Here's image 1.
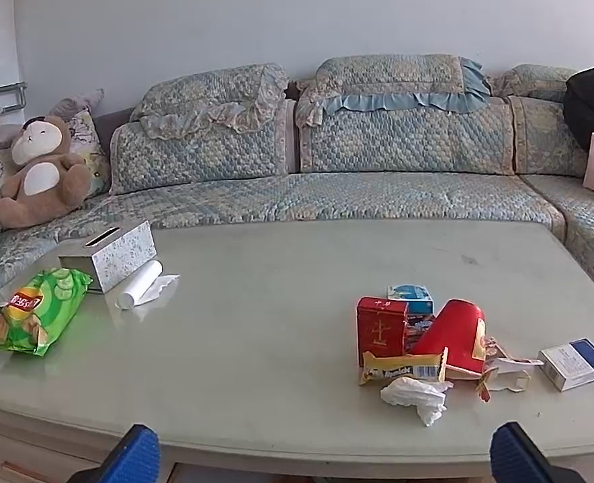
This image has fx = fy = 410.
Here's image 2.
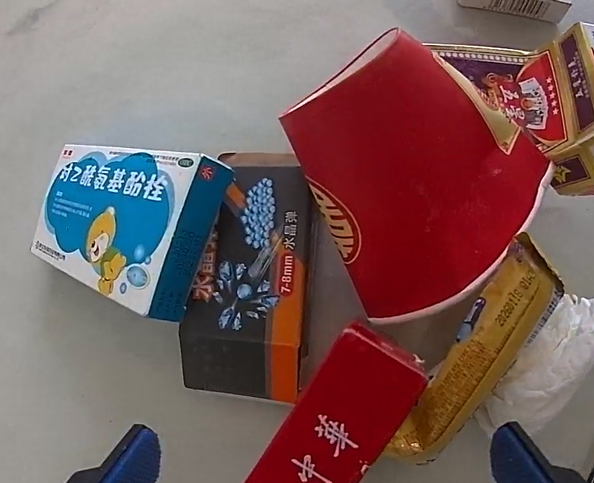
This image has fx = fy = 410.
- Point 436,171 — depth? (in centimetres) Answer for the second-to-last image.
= 166.7
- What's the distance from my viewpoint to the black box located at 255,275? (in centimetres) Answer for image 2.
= 15.9
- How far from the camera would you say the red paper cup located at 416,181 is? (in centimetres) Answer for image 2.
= 12.6
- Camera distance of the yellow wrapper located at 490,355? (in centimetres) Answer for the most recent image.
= 12.3
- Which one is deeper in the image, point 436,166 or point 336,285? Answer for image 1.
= point 436,166
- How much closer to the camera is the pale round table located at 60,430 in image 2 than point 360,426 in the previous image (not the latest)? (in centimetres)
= 21.2
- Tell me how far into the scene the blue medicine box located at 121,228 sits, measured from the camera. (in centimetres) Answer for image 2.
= 15.3
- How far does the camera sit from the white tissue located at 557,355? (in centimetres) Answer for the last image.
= 12.7
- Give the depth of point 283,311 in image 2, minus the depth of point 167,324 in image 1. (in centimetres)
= -49.1
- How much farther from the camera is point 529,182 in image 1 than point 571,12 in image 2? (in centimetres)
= 131.7
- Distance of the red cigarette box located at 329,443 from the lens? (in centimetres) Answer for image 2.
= 8.6
